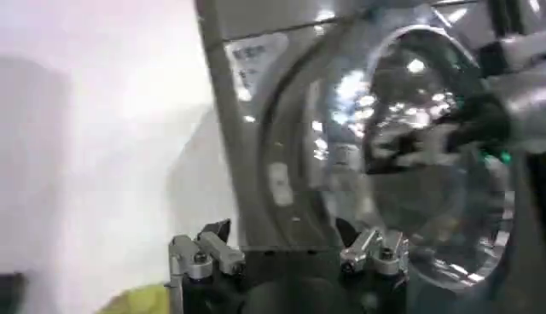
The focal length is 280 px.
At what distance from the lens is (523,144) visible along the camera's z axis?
0.361 meters

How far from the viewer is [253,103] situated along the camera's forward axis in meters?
0.557

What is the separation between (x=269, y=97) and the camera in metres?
0.558

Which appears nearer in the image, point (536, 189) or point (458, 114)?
point (458, 114)

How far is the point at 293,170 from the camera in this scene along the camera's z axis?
551 mm

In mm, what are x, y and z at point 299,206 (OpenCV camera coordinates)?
(56, 97, 552)

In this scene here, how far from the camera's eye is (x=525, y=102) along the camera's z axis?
0.341 m

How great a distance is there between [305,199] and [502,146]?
0.317 metres

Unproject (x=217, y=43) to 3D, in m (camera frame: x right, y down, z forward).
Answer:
(-0.107, -0.230, 0.564)

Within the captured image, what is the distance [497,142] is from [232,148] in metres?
0.424

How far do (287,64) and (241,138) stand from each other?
17.6 centimetres

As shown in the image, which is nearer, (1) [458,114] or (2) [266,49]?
(1) [458,114]

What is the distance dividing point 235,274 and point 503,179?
0.660 metres

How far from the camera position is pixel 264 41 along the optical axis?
0.566 metres

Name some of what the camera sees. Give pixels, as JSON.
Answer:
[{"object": "door", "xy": [410, 128]}]

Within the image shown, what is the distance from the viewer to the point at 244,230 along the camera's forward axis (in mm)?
576

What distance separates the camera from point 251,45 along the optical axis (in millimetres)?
562
